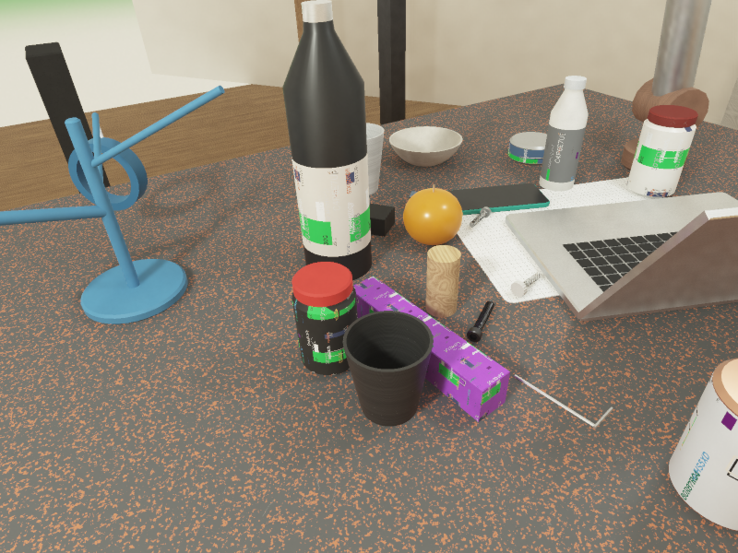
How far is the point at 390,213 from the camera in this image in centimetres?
73.8

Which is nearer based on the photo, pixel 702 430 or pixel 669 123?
pixel 702 430

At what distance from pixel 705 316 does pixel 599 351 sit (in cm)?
14.5

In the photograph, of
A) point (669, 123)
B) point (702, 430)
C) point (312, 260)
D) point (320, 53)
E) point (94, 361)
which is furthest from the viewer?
point (669, 123)

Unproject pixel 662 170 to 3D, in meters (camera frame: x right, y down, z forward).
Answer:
(0.441, -0.159, 0.763)

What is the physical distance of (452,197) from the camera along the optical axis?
2.226 feet

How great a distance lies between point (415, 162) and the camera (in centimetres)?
91.4

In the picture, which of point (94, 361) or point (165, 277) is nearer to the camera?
point (94, 361)

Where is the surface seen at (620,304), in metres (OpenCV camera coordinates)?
(0.261, 0.029, 0.527)

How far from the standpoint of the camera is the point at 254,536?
1.252 feet

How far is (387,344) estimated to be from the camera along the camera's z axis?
48.0 cm

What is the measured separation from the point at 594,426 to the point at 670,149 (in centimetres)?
49.7

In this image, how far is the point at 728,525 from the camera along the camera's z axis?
1.205ft

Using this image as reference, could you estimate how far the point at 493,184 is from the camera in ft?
2.83

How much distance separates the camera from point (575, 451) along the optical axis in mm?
431

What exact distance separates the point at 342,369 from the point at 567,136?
20.67 inches

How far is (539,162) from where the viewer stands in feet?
3.00

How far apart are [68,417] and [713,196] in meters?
0.89

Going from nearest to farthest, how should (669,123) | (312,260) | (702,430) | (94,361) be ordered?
(702,430)
(94,361)
(312,260)
(669,123)

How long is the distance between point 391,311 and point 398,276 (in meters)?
0.19

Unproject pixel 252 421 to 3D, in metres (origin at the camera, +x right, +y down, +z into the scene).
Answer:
(-0.108, 0.134, 0.470)

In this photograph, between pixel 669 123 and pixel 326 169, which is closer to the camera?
pixel 326 169

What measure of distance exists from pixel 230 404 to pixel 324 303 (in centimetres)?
13.9
